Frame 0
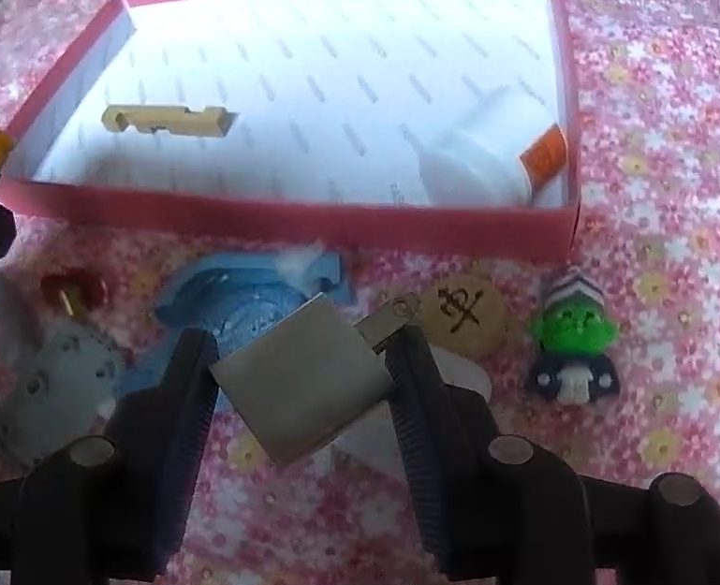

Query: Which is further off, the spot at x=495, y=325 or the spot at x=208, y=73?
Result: The spot at x=208, y=73.
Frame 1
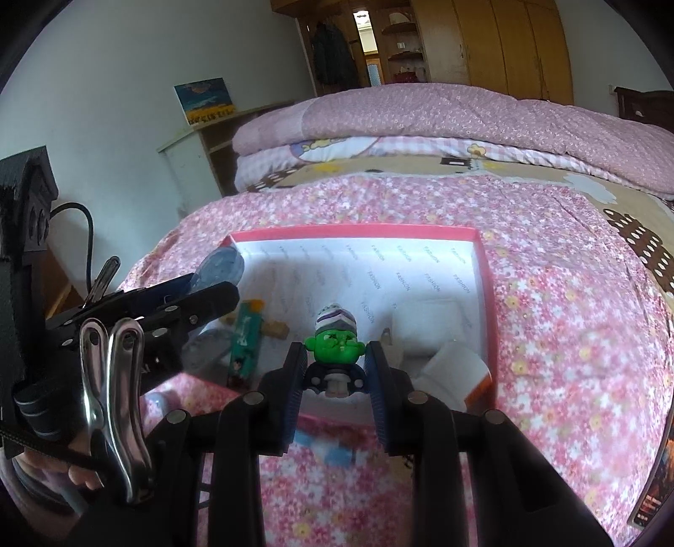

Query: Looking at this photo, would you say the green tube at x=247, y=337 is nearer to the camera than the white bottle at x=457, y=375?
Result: No.
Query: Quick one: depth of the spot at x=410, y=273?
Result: 9.1 in.
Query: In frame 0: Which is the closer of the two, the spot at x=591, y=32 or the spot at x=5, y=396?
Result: The spot at x=5, y=396.
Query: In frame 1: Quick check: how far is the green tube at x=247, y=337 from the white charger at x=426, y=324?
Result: 5.5 in.
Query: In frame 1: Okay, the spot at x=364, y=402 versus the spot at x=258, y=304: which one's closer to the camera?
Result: The spot at x=364, y=402.
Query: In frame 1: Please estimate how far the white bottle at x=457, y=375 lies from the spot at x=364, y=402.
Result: 2.8 in.
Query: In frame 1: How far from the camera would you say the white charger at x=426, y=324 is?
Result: 6.7 in.
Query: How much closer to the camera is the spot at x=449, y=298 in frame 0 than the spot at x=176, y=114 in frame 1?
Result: 38.6 in.
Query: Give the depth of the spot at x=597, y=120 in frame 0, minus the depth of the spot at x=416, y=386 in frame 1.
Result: 4.1 in.
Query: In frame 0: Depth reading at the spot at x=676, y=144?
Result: 8.9 in.
